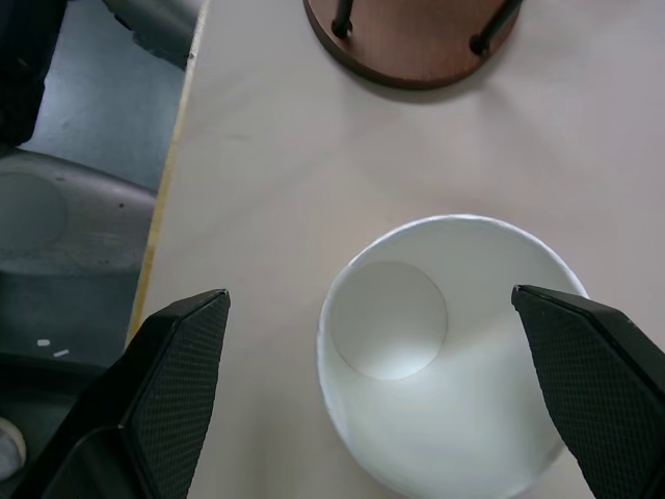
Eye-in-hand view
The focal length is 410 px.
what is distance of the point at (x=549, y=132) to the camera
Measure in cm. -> 19.2 cm
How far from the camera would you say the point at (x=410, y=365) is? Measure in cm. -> 17.2 cm
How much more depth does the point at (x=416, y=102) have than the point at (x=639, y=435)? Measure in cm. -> 12.5 cm
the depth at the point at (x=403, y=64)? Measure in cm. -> 18.0 cm
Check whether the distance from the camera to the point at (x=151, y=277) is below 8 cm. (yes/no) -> no
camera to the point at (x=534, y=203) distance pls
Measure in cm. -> 18.8 cm
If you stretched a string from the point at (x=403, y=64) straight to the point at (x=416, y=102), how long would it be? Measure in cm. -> 1.7 cm
